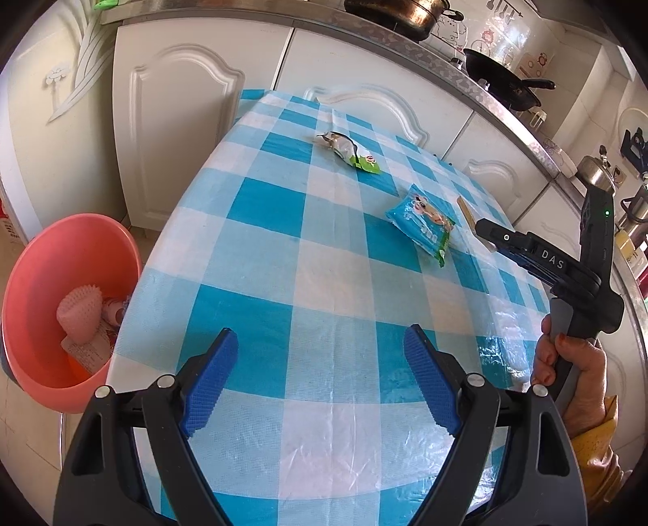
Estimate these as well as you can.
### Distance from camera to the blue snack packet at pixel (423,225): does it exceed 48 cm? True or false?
False.

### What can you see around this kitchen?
Table, packets, bucket, cabinets, pots, frying pan, a hand and grippers.

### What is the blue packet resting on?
It is lying on the checked tablecloth.

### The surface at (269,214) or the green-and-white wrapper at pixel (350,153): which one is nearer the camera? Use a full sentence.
Of the surface at (269,214) and the green-and-white wrapper at pixel (350,153), the camera is closer to the surface at (269,214).

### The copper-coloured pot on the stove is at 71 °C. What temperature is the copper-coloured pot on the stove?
71 °C

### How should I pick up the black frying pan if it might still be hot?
Hold it by its long handle, using a cloth or oven mitt.

